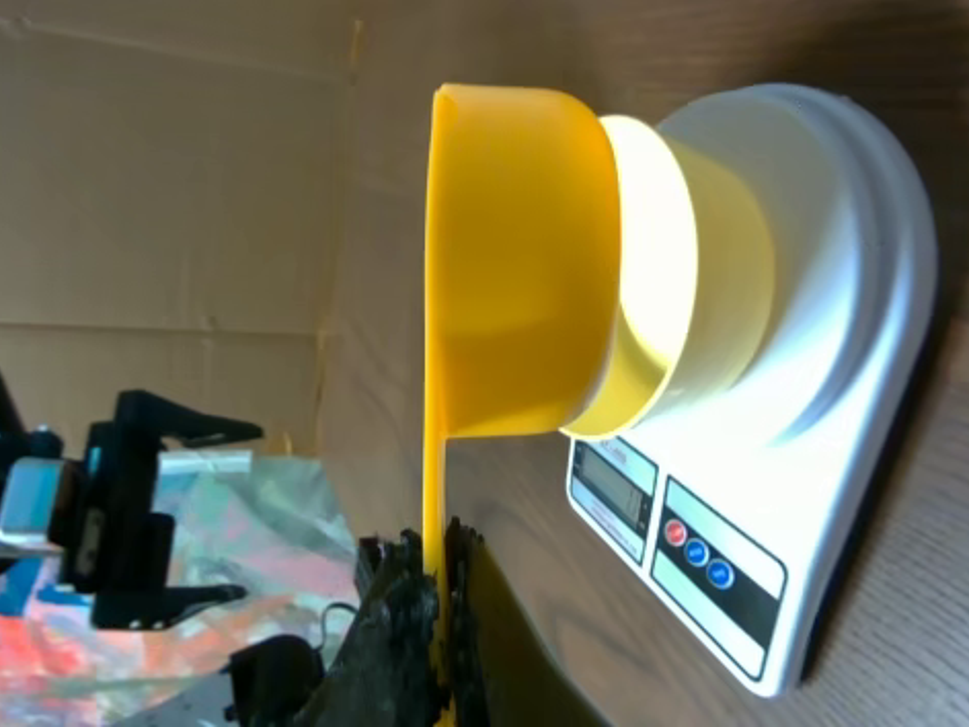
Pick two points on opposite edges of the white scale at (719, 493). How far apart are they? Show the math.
Physical size ≈ 21.6 cm
Edge pixels: (684, 623), (829, 96)
Size in the image = sqrt((829 - 684)^2 + (623 - 96)^2) = 547 px
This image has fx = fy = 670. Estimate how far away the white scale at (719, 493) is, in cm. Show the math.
Distance from the camera = focal length * physical size / size in the image = 670 * 21.6 / 547 = 26.5 cm
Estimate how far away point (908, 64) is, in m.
0.223
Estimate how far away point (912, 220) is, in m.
0.201
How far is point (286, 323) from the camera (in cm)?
104.6
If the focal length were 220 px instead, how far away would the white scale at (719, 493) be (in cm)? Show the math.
Distance from the camera = focal length * physical size / size in the image = 220 * 21.6 / 547 = 8.7 cm
